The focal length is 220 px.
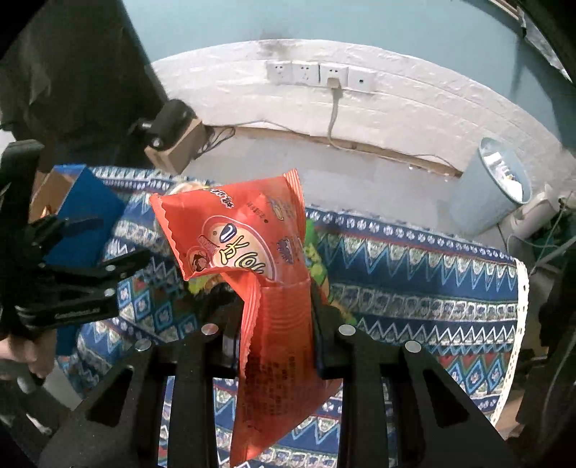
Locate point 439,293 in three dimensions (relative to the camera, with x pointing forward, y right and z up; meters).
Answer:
(0.199, 0.183, -0.070)

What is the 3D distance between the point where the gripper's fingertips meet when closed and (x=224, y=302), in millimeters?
120

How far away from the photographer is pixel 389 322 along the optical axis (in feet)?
0.67

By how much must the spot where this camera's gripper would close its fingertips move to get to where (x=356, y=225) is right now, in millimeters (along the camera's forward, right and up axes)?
(104, 84, 45)

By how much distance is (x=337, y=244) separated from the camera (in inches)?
9.21

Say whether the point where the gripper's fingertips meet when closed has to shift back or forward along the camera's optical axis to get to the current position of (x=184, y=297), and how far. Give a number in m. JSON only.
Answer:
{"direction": "forward", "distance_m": 0.115}

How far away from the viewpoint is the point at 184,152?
32.08 inches

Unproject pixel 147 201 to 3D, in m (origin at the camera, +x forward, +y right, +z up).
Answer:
(0.287, -0.195, 0.047)

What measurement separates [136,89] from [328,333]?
989 millimetres

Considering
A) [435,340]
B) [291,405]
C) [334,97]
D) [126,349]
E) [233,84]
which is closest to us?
[291,405]

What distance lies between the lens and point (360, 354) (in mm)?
61

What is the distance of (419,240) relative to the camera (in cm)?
21.4

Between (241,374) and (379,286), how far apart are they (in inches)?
7.56

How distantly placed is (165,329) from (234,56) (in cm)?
76.9

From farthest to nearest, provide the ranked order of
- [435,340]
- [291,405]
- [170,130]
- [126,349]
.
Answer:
[170,130]
[126,349]
[435,340]
[291,405]

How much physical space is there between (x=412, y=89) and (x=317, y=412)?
0.77m

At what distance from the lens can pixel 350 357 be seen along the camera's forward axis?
2.52 inches

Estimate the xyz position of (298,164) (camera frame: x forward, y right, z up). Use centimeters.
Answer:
(77.5, 7.0, 24.8)

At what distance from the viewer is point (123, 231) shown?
27.4 cm

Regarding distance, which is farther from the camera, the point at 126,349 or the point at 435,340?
the point at 126,349

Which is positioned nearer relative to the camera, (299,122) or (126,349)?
(126,349)

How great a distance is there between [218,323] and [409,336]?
0.22 m

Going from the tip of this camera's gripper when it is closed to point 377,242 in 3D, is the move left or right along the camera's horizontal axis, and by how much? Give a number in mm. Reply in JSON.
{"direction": "right", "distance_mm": 106}

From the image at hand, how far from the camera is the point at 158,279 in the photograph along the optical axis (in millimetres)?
252

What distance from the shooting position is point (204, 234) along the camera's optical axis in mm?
85

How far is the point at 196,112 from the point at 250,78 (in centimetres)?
33.5

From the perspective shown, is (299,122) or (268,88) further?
(299,122)
